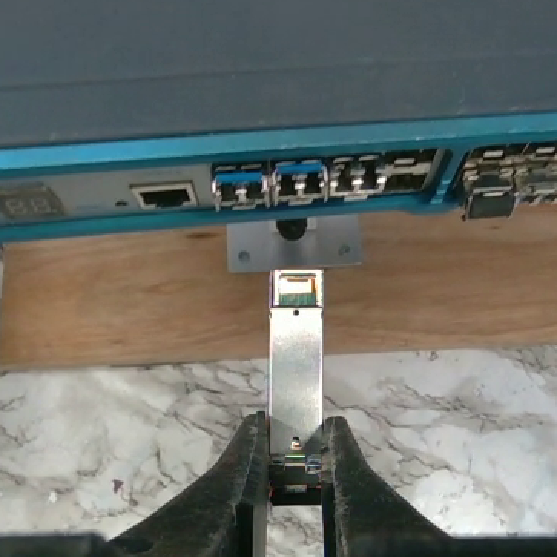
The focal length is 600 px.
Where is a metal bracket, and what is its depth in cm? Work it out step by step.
Pixel: (329, 244)
Endpoints: (228, 248), (359, 239)
Apparent size = √((359 − 228)² + (248 − 239)²) = 131 px
Actual size ≈ 9.9 cm
Depth = focal length × actual size / apparent size = 600 × 9.9 / 131 = 45.3 cm
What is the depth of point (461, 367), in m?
0.445
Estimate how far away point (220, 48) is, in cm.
14.2
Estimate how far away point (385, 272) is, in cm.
45.0
